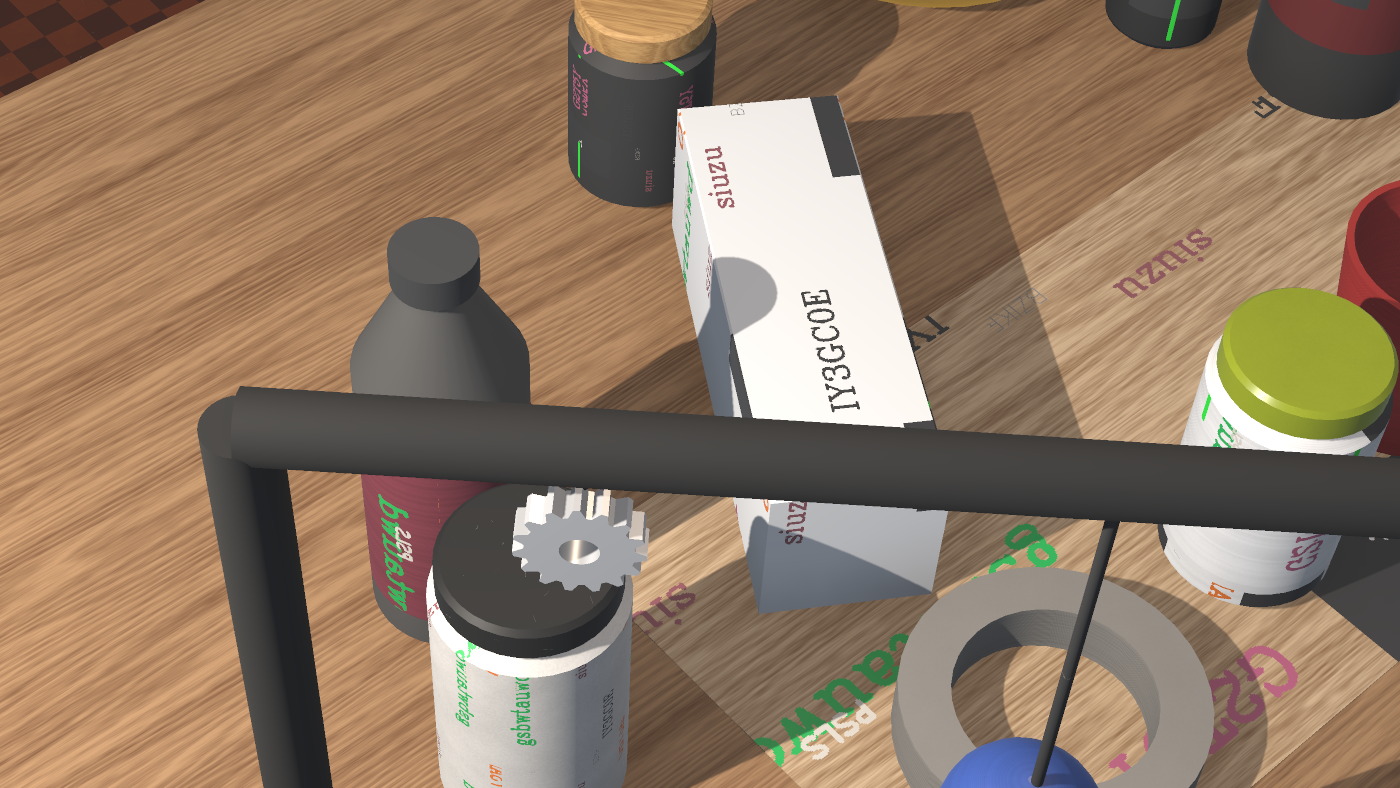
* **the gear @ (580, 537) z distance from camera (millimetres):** 502
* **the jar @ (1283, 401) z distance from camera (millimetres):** 846
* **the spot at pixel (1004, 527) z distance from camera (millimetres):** 953
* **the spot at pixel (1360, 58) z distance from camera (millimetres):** 1083
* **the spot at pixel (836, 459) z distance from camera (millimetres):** 483
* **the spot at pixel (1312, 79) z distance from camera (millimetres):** 1099
